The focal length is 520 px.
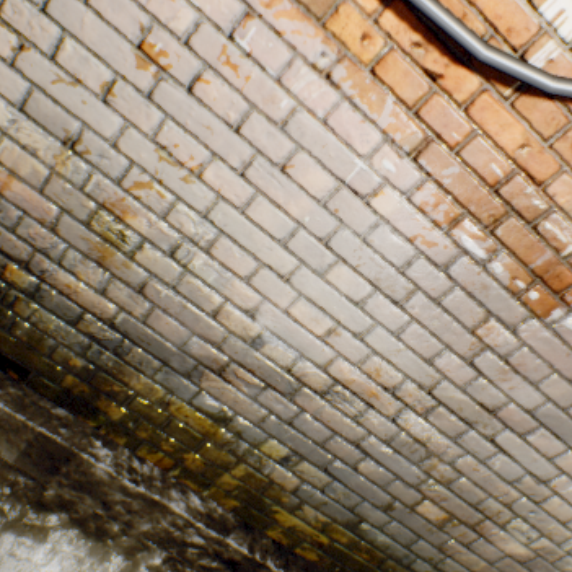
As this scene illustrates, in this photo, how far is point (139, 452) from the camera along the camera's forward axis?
2201 millimetres

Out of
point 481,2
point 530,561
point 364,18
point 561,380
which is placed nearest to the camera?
point 481,2

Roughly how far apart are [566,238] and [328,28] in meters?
0.86

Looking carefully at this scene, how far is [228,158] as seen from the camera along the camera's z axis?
57.9 inches

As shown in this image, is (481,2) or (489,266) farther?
(489,266)

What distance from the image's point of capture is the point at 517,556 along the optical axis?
84.1 inches

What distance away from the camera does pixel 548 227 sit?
136 cm

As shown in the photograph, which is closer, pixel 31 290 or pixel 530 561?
pixel 31 290

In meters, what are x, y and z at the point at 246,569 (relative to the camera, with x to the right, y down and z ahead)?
(-0.13, 1.12, 2.29)

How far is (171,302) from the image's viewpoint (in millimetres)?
1783

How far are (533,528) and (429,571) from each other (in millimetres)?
502

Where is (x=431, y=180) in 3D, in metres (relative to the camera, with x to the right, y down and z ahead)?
(0.40, -0.29, 1.37)

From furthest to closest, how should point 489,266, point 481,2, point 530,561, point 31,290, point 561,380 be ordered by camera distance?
point 530,561
point 31,290
point 561,380
point 489,266
point 481,2

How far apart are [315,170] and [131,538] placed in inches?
65.2

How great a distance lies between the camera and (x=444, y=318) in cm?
160

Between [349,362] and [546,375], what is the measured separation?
65 cm

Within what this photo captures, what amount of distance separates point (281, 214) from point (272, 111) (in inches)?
11.8

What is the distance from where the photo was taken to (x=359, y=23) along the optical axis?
1.19 meters

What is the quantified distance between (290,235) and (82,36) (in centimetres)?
75

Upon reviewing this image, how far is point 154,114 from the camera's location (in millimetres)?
1450

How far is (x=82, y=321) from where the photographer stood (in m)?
1.90

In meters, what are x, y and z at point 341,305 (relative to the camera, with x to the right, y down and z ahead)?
(0.18, 0.06, 1.66)

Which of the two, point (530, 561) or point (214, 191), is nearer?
point (214, 191)
